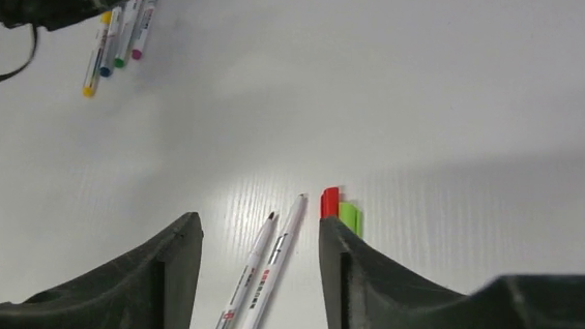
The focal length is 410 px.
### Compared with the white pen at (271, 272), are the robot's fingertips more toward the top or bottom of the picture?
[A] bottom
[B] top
[B]

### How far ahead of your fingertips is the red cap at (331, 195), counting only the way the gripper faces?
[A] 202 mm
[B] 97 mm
[B]

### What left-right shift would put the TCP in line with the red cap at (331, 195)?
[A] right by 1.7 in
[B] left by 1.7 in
[A]

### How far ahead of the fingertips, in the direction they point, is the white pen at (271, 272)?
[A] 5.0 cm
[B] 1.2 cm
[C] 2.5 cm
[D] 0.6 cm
[A]

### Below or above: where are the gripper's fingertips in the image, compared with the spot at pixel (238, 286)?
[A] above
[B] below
[A]

